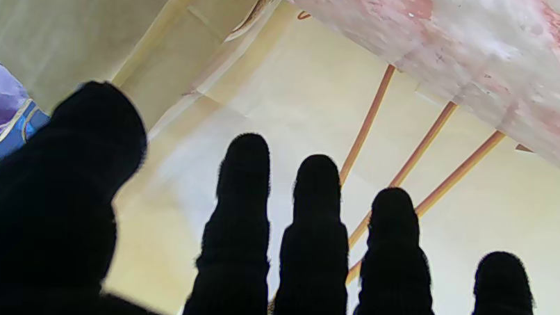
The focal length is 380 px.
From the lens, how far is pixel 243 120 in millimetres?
616

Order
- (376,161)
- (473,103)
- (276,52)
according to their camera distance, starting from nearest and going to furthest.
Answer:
(473,103) < (376,161) < (276,52)

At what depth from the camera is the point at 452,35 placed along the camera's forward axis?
1.011 feet

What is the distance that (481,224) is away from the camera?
1.415 feet

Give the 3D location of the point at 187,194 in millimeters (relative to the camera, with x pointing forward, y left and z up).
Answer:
(576, 139, -55)

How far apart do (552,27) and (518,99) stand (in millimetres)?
126

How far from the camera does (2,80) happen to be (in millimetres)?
453

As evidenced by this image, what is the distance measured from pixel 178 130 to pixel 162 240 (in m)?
0.18

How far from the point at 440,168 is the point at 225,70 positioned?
0.38m

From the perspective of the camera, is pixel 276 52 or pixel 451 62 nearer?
pixel 451 62

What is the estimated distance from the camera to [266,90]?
0.61m

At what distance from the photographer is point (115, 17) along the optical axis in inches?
14.61

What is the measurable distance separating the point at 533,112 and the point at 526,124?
1.70 inches

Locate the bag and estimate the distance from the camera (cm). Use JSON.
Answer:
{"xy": [73, 3], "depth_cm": 38.8}

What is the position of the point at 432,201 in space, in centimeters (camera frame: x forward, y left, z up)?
(46.2, -18.9, -5.4)

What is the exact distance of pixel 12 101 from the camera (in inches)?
18.16

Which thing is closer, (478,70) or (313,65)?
(478,70)

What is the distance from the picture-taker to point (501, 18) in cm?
23.6
